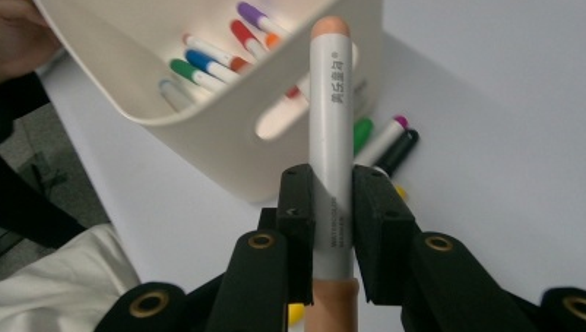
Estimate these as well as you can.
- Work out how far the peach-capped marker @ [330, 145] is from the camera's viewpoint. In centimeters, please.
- 9.6 centimeters
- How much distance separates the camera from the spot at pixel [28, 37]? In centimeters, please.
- 38.4 centimeters
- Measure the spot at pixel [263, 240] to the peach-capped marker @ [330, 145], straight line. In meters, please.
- 0.037 meters
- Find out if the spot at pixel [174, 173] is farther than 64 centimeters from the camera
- No
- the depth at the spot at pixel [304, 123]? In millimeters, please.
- 219 millimeters
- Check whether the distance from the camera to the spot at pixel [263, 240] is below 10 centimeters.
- Yes
